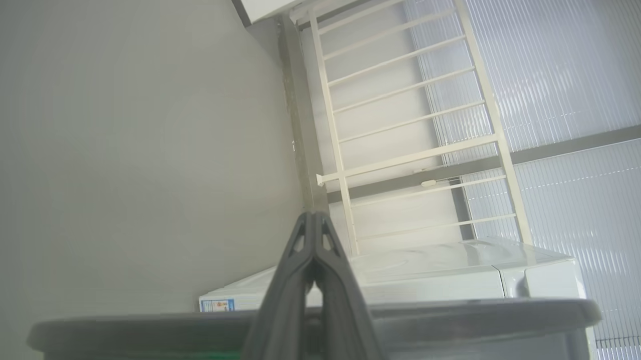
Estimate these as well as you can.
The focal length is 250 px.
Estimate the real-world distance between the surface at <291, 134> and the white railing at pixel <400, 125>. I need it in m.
0.594 m or so.
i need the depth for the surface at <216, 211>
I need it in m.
The camera is 0.768 m from the surface at <216, 211>.
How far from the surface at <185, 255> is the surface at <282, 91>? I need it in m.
About 1.058 m apart.
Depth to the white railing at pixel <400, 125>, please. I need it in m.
It's about 1.151 m away.
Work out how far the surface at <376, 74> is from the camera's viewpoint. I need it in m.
1.206 m from the camera.
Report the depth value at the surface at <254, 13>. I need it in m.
1.129 m, roughly.
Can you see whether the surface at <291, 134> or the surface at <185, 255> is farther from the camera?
The more distant is the surface at <291, 134>.
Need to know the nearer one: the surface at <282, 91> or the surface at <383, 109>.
The surface at <383, 109> is nearer.
